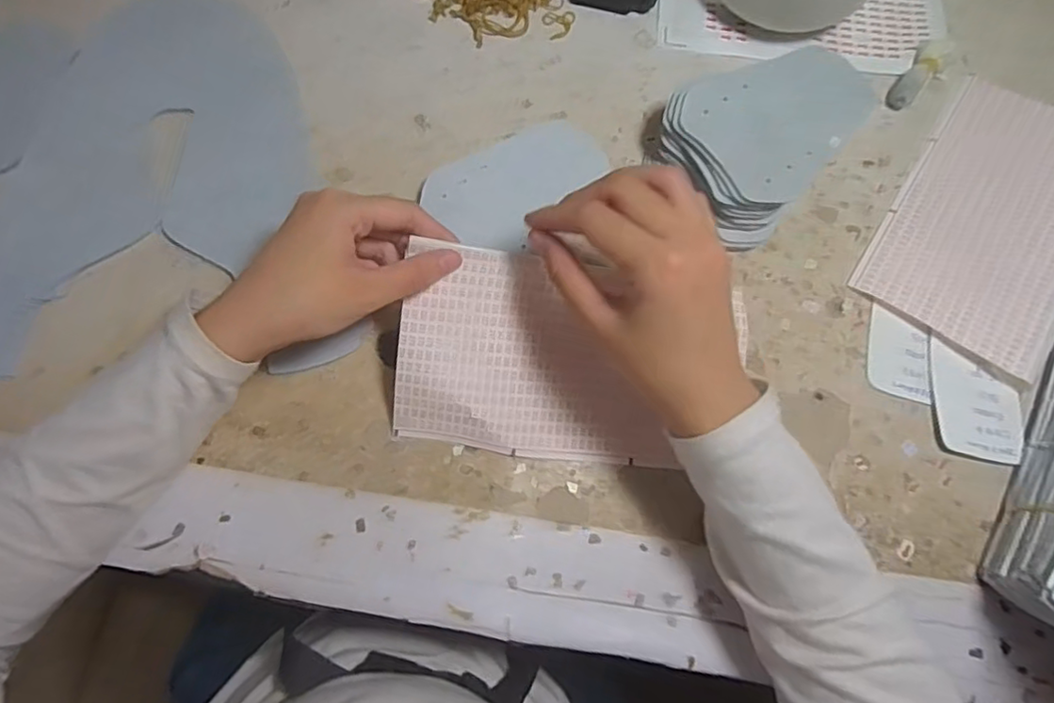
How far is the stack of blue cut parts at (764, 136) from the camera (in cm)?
40.1
